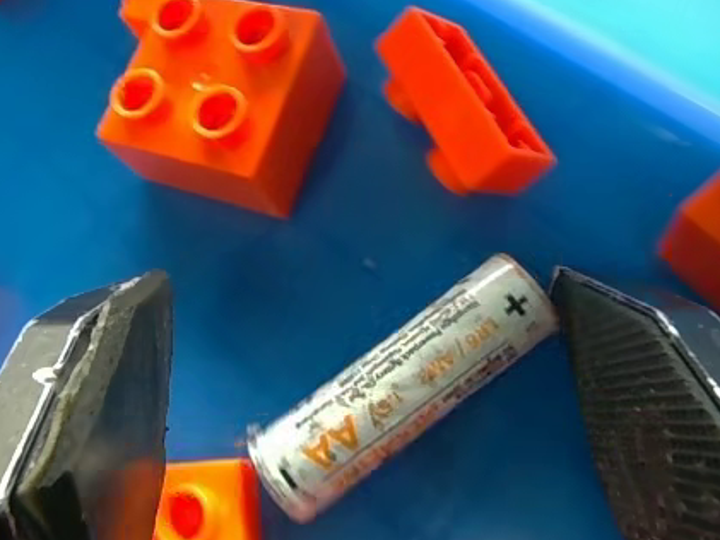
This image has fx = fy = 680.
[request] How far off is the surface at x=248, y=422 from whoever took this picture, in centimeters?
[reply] 11.3 centimeters
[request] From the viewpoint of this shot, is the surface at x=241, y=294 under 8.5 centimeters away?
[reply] nope
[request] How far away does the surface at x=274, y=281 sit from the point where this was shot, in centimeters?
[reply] 11.9 centimeters
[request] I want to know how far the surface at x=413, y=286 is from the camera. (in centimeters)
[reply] 11.4 centimeters
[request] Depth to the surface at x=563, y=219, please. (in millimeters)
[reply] 111 millimeters
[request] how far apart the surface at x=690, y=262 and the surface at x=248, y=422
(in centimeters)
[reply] 7.1 centimeters
